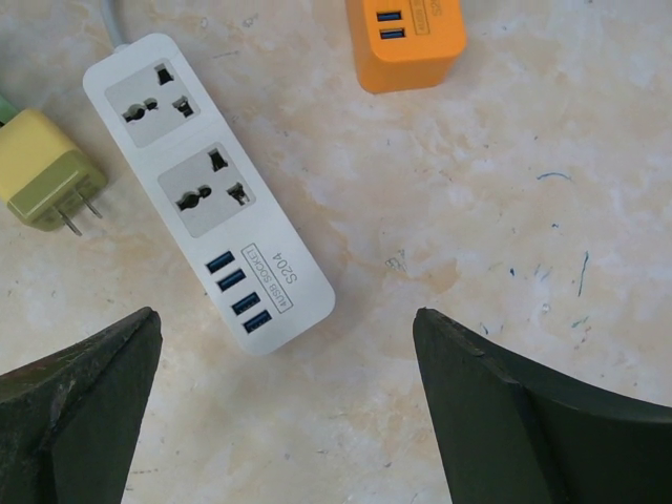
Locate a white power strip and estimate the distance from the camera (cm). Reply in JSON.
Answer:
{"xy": [210, 189], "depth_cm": 20.7}

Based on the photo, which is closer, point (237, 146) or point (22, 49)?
point (237, 146)

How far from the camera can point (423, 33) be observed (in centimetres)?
22.4

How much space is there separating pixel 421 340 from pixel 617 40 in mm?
237

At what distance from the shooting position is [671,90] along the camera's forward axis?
0.271m

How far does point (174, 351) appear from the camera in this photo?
0.222 meters

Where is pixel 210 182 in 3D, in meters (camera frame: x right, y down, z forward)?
(-0.057, -0.032, 0.204)

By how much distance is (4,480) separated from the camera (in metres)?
0.065

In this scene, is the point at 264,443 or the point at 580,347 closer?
the point at 264,443

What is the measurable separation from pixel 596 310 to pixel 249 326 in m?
0.184

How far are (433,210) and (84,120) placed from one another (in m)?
0.191

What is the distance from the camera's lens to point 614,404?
0.249 feet

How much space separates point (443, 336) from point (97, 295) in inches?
7.01

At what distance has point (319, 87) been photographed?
247mm

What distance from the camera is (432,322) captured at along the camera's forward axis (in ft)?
0.440

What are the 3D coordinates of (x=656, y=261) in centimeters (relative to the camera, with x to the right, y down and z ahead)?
(17.3, 0.5, 25.7)

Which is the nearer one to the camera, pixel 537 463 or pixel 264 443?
pixel 537 463

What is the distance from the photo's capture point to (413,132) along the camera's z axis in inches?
9.85
